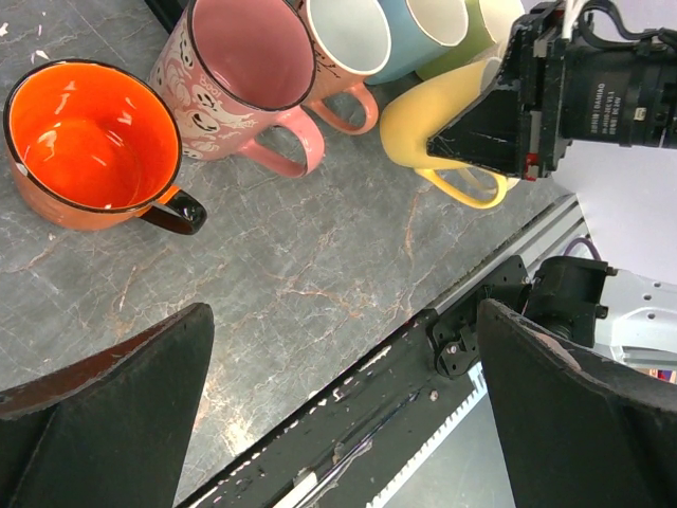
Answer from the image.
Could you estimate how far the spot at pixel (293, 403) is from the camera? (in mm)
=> 401 millimetres
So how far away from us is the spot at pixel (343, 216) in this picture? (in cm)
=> 46 centimetres
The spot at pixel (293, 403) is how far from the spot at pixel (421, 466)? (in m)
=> 0.17 metres
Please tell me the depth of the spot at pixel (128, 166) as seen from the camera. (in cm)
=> 32 centimetres
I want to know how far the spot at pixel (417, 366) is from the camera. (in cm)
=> 49 centimetres
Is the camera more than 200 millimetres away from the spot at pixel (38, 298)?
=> yes
